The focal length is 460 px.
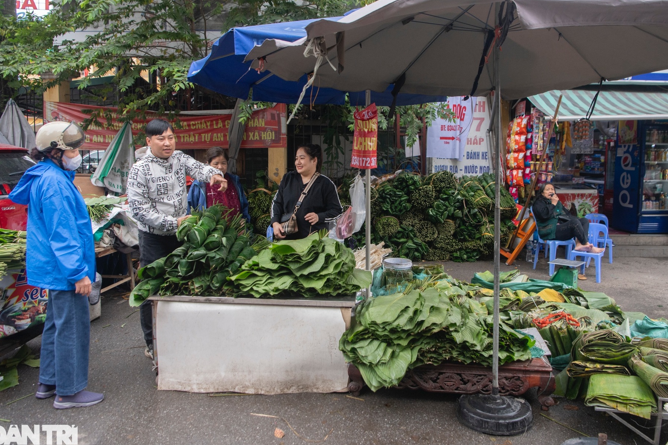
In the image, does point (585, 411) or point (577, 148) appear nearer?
point (585, 411)

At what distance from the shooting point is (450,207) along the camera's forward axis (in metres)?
7.15

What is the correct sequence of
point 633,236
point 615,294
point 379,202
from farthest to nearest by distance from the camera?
point 633,236, point 379,202, point 615,294

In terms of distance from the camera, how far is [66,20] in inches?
277

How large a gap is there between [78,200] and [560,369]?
363 cm

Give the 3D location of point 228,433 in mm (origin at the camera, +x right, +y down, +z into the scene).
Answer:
(-650, 1300, 2840)

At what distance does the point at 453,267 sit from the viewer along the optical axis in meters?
6.99

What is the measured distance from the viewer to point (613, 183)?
9196 millimetres

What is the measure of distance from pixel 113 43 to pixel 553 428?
6508mm

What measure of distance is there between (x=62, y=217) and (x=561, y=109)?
705 centimetres

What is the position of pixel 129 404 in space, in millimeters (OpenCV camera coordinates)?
(-1412, 1255, 3183)

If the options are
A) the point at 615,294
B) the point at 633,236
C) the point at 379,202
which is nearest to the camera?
the point at 615,294

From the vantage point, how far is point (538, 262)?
731 cm

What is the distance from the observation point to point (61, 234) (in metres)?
2.89

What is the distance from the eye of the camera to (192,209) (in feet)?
12.8

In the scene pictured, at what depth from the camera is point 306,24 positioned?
354 centimetres

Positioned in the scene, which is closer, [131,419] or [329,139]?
[131,419]

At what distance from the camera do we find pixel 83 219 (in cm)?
307

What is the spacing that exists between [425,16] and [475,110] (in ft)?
19.0

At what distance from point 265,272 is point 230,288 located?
27cm

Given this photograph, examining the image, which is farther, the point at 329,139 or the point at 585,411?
the point at 329,139

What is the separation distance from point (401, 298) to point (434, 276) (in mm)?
1462

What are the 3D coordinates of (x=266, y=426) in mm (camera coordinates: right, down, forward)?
(-425, 1286, 2912)
